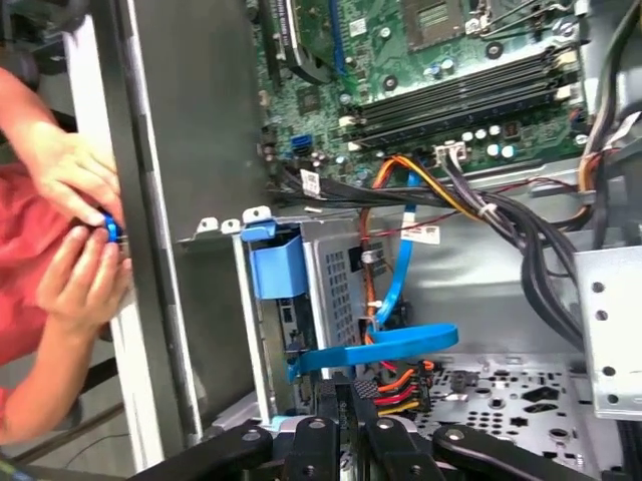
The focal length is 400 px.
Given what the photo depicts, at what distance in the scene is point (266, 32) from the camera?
34.7 cm

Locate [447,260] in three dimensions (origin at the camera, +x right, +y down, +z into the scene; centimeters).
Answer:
(10.4, 1.2, 31.9)

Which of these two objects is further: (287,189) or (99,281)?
(99,281)

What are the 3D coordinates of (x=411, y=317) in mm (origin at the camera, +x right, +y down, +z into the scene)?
(78, 61, 335)

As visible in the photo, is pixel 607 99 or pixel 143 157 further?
pixel 607 99

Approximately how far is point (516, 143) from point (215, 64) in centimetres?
22.8

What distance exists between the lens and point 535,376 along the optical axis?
0.917 feet

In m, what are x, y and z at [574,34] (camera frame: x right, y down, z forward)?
(0.164, -0.135, 0.253)

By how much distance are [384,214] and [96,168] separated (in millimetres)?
343

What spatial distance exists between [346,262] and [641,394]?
6.00 inches

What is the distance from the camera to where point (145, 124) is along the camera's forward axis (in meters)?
0.22

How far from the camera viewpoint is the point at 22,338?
0.63m

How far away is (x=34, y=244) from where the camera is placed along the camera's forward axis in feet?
2.09

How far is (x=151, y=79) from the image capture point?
230 millimetres

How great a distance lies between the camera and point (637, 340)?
13.4 cm

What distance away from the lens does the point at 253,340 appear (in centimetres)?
21.8

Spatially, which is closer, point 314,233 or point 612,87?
point 314,233

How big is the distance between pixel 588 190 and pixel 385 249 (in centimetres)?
13.8

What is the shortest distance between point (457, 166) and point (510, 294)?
0.12 m

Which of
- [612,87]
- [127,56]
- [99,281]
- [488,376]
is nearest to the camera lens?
[127,56]

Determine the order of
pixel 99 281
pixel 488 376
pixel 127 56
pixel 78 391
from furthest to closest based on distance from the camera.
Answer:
pixel 78 391
pixel 99 281
pixel 488 376
pixel 127 56

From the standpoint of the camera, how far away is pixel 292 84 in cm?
34.7

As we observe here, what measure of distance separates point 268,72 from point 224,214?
148 millimetres
